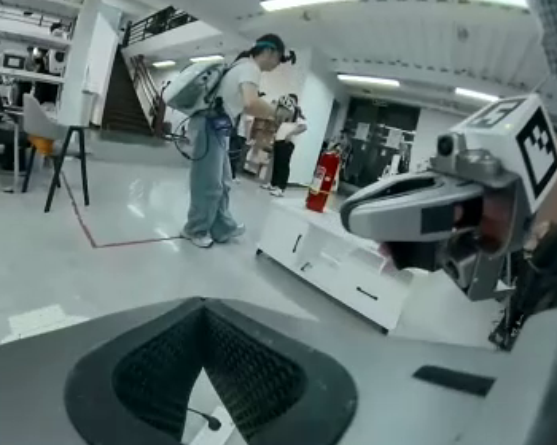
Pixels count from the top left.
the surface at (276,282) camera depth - 1.548 m.
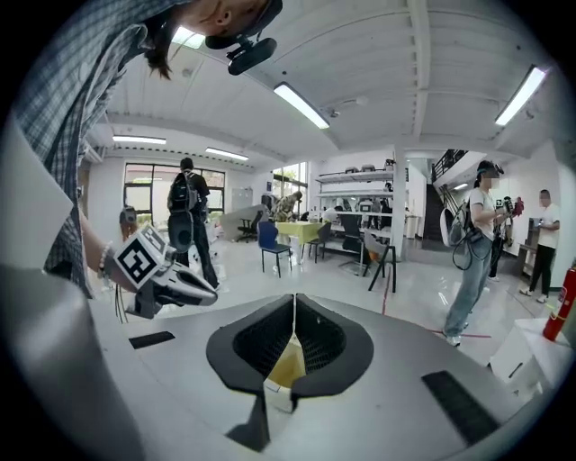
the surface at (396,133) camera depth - 2.210 m.
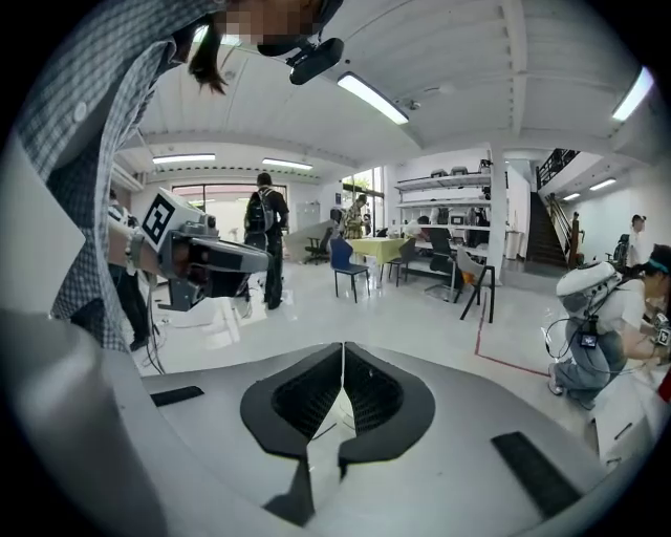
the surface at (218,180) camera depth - 3.682 m.
